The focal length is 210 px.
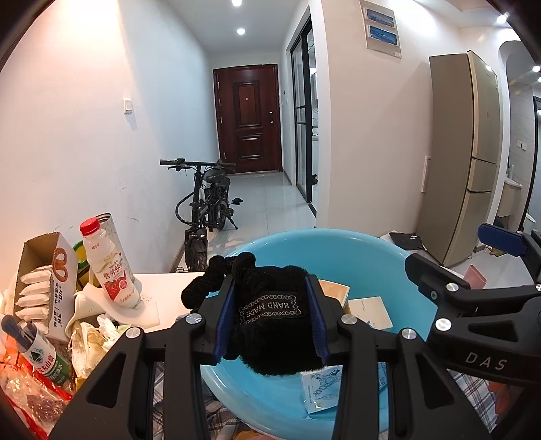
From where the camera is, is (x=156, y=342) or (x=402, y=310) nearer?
(x=156, y=342)

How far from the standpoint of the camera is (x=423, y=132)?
122.9 centimetres

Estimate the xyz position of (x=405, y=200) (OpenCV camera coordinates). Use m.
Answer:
(1.187, -0.223, 1.515)

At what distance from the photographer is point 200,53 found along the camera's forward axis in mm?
2119

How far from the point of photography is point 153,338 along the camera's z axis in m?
0.06

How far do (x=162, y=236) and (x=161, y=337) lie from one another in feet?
5.02

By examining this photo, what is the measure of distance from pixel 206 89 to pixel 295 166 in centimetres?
186.2

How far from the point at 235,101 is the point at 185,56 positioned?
1.73m

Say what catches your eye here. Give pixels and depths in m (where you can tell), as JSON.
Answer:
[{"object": "black knitted hat", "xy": [271, 305], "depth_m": 0.096}, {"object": "blue basin", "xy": [372, 247], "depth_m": 0.296}, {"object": "white table", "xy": [169, 288], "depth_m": 0.391}, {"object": "green-labelled water bottle", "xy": [41, 352]}, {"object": "open pretzel carton", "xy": [44, 288]}]

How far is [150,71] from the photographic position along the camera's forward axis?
101.3 centimetres

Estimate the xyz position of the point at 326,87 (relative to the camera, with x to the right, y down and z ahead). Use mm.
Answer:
(392, -947, 1147)

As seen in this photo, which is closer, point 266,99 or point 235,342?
point 235,342

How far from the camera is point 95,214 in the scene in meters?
0.70

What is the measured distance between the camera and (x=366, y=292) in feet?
0.98

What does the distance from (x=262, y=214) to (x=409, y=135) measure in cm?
174.2

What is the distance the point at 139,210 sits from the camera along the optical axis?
43.44 inches

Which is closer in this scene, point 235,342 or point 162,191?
point 235,342

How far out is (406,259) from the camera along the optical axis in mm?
113
